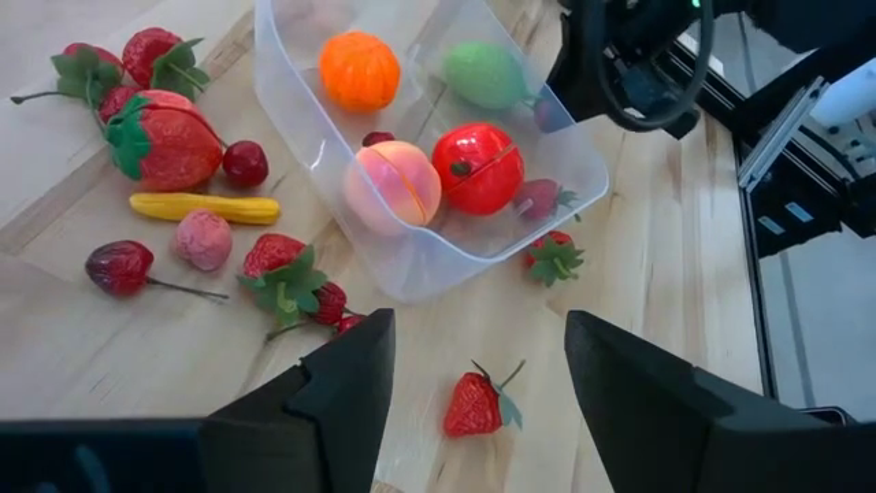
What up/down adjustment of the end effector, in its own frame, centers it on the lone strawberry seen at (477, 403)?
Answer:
down by 9.2 cm
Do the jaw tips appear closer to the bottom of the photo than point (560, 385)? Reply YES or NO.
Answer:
NO
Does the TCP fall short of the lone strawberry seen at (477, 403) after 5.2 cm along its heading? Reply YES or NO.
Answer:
YES
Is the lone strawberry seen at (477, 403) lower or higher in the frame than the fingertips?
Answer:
lower
